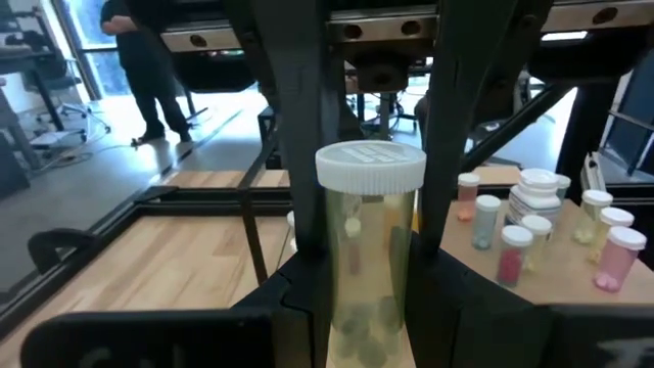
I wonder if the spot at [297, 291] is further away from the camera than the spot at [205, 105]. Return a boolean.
False
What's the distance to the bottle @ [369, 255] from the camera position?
Approximately 0.080 m.
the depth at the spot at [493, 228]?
Approximately 0.384 m.
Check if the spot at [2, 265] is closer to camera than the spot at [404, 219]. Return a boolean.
False
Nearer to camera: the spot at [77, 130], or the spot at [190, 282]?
The spot at [190, 282].
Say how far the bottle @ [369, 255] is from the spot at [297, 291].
Approximately 0.022 m.
